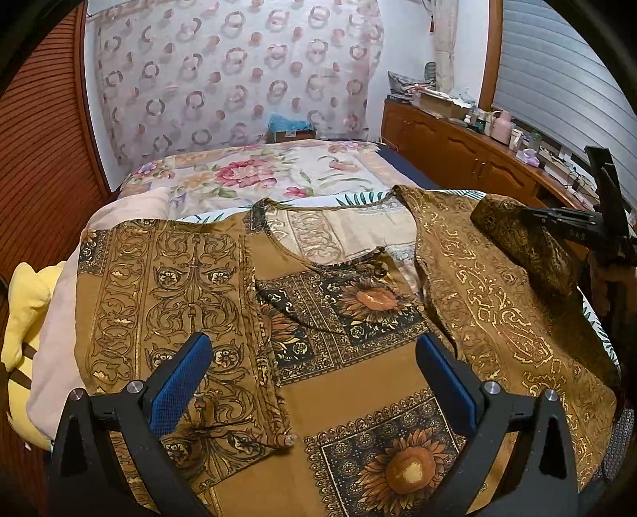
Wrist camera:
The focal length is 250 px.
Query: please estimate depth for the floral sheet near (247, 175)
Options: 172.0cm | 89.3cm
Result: 89.3cm
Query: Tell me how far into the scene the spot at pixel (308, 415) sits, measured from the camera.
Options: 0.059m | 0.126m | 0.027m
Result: 0.126m
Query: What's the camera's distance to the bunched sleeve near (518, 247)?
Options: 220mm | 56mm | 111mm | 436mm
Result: 220mm
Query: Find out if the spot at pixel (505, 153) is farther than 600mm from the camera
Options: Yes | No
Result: Yes
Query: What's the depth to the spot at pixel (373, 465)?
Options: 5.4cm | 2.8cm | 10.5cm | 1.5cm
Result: 10.5cm
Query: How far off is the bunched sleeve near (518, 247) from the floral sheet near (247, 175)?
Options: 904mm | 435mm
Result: 904mm
